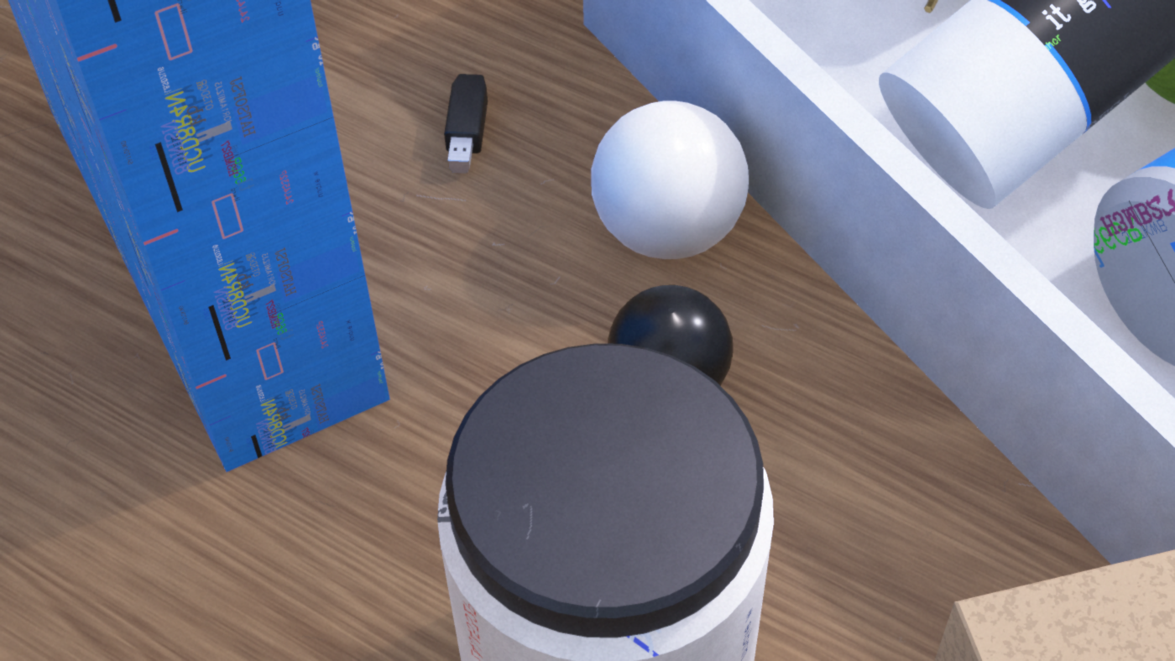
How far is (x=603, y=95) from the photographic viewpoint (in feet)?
2.273

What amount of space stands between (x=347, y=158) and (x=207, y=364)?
0.504ft

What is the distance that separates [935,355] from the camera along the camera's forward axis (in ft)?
1.969

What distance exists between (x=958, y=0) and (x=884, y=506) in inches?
9.51

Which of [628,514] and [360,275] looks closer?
[628,514]

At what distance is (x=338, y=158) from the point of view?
0.505 metres

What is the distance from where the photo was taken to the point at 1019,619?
47.0 cm

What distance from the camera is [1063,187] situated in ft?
2.156

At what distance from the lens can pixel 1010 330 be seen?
55.2 cm

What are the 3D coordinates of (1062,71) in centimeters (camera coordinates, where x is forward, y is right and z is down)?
(57.2, 15.5, -8.5)

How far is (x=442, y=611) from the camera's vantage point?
0.563 metres

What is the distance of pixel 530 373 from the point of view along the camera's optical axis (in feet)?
1.524

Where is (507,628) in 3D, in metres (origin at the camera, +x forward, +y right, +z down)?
(0.442, -0.020, 0.075)

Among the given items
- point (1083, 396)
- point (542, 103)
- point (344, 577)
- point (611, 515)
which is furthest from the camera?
point (542, 103)

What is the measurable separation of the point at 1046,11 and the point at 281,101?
10.11 inches

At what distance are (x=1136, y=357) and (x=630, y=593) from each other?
10.44 inches

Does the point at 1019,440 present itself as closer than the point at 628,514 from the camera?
No
